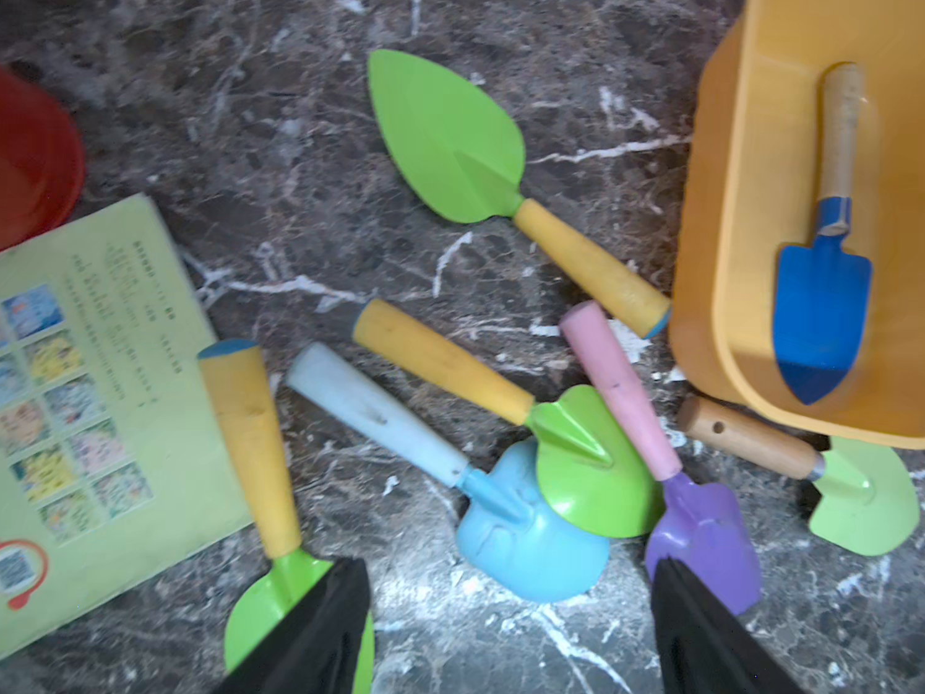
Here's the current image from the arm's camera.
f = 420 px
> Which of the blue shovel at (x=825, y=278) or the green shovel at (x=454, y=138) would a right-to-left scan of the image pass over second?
The green shovel
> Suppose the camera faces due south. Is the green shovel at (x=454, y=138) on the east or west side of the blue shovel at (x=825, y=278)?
East
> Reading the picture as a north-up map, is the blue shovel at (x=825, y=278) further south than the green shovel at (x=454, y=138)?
Yes
